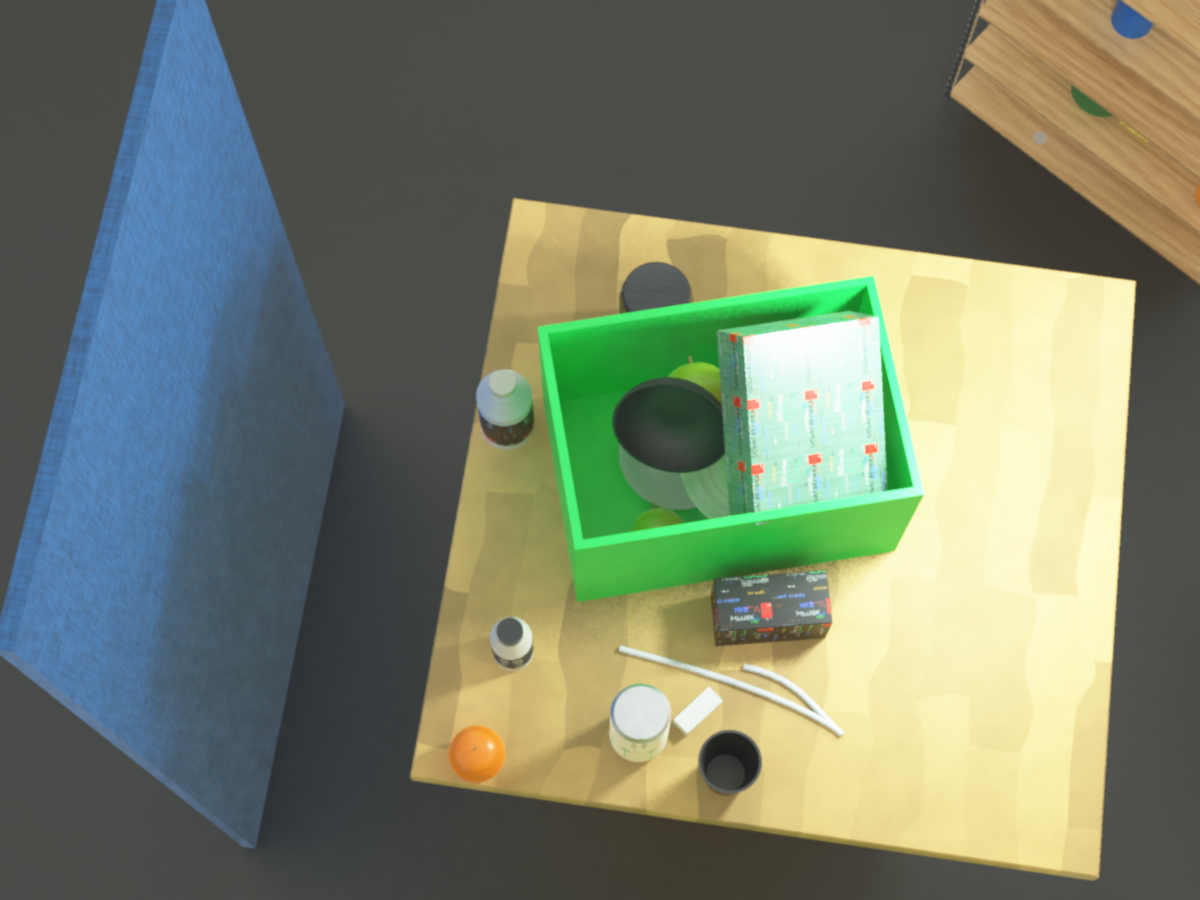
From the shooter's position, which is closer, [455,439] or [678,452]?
[678,452]

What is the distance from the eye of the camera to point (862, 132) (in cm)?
349.2

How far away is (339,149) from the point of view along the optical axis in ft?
11.415

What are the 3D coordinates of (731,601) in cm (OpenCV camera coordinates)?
(14.9, 17.1, 220.9)

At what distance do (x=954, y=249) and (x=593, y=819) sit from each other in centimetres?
117.4

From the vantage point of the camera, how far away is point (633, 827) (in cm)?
308.9

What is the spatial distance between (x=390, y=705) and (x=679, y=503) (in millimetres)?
1010

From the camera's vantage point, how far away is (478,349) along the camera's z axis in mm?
3355

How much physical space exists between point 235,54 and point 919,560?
182.4 cm

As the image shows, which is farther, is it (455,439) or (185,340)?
(455,439)

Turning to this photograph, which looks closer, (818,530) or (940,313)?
(818,530)

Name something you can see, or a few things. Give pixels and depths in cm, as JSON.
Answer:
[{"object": "cup", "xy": [729, 762], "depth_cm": 222.0}, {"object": "can", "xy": [639, 722], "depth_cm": 211.6}]

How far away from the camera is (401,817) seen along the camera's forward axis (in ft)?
10.149

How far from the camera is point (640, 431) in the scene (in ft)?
7.224

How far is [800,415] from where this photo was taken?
2093mm

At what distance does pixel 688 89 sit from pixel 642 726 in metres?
1.699

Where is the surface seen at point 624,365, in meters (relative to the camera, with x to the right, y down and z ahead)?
(0.029, -0.099, 2.289)

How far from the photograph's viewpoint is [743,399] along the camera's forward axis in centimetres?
207.3
